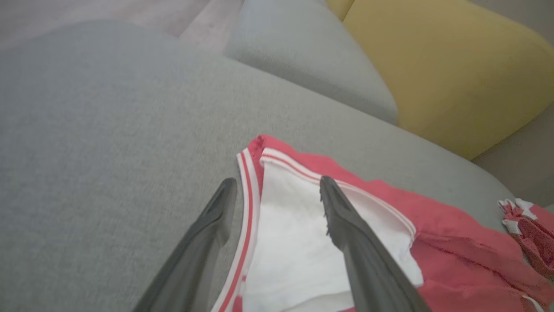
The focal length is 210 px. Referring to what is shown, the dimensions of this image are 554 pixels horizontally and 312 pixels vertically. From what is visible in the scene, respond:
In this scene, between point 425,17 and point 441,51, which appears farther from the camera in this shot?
point 425,17

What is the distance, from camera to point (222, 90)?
0.277 metres

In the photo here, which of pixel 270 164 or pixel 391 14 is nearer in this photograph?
pixel 270 164

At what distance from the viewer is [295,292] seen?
14.0cm

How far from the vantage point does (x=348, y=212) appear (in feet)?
0.271

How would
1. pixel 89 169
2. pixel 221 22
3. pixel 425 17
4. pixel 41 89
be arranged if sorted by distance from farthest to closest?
1. pixel 221 22
2. pixel 425 17
3. pixel 41 89
4. pixel 89 169

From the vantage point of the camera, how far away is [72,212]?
135mm

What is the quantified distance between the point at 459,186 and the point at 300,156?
1.154ft

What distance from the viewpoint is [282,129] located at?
0.886ft

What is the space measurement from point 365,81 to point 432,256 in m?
0.571

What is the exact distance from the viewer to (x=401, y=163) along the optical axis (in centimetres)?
33.9

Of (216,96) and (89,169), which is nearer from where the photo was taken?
(89,169)

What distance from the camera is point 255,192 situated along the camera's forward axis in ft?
0.616

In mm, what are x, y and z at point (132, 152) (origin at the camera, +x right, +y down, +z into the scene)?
(-122, -11, 176)

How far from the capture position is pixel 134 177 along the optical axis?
0.164m

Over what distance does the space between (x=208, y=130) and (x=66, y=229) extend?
137mm

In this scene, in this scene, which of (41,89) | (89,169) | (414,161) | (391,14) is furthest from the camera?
(391,14)

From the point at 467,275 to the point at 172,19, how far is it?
60.41 inches

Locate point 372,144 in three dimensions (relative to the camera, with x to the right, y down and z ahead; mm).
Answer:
(156, -33, 342)

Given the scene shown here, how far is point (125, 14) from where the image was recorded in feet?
3.272

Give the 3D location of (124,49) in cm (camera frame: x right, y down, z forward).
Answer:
(-19.6, -14.9, 26.4)

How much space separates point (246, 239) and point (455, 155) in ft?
1.977

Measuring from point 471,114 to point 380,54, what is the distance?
1.572 feet
